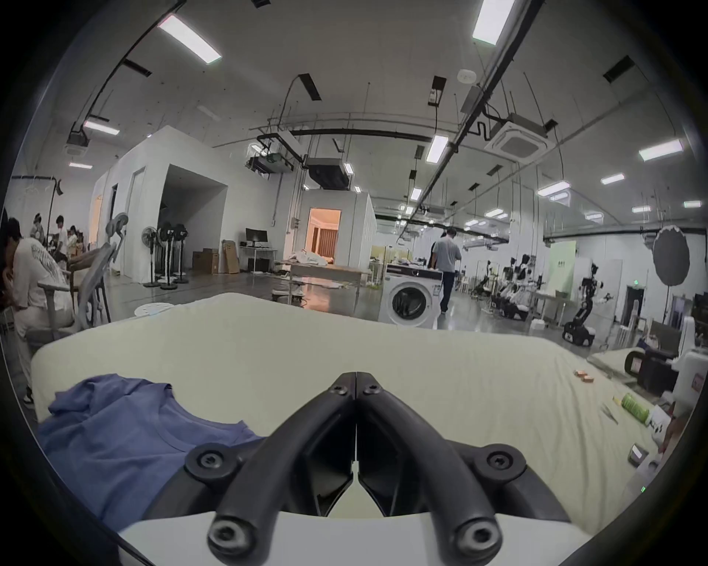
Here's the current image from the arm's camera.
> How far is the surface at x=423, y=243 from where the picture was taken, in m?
The range from the camera to the surface at x=423, y=243 is 7.80 metres.
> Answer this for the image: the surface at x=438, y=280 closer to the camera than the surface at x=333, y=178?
yes
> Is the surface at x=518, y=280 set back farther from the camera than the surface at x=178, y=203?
no
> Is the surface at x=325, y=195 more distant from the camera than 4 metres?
yes
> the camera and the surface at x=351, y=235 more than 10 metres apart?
no
